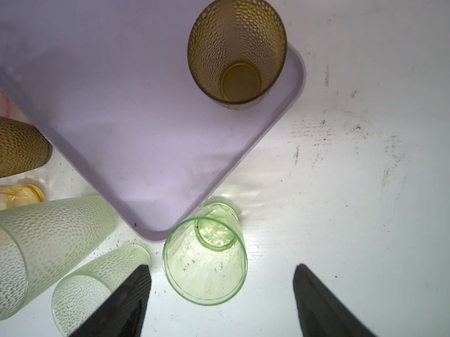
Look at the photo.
Prompt: Should a centred tool travel towards or away from the left side of the frame to grab the lilac tray near [87, 62]?
Response: Towards.

Prompt: If the taller frosted tumbler near [18, 247] started tipping sideways toward the dimpled translucent brown tumbler near [237, 43], which side of the taller frosted tumbler near [18, 247], left or right as the camera sees it, would need a brace?
Response: Right.

Prompt: Would choosing the shorter frosted tumbler near [85, 288] be an error if the request was for whichever of the shorter frosted tumbler near [85, 288] and the dimpled translucent brown tumbler near [237, 43] is further right in the image?
Response: Yes.

